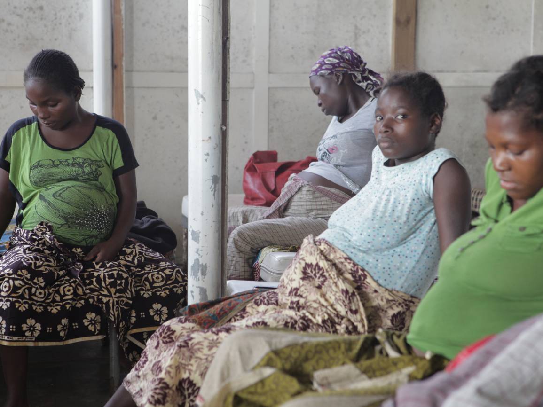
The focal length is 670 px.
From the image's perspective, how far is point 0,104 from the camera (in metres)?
5.73

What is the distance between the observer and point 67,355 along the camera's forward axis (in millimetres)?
3877

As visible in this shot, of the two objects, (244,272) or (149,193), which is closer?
(244,272)

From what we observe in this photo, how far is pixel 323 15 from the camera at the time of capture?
20.0 feet

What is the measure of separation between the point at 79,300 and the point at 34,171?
64cm

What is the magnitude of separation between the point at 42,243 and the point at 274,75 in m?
3.48

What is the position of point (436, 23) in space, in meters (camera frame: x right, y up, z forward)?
(1.54, 1.68, 6.25)

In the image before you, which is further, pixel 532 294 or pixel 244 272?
pixel 244 272

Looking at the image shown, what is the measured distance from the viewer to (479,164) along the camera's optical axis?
654 cm

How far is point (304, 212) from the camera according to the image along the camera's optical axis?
3.89m

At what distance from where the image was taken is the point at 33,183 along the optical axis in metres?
3.15

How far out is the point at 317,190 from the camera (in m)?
3.80

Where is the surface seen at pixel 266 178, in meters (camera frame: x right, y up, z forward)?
(-0.03, 0.18, 4.77)

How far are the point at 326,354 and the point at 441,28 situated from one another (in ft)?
17.2

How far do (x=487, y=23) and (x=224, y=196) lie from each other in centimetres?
477

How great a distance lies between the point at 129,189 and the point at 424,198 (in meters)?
1.67

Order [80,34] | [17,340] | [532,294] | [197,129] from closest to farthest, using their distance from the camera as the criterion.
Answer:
[532,294]
[197,129]
[17,340]
[80,34]

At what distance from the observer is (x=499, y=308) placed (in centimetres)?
151

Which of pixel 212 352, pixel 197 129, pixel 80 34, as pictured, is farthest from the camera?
pixel 80 34

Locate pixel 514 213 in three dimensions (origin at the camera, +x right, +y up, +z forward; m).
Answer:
(0.56, -0.02, 1.53)

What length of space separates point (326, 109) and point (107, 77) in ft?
7.79

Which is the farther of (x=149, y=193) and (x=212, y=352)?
(x=149, y=193)

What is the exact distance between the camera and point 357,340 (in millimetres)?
1704
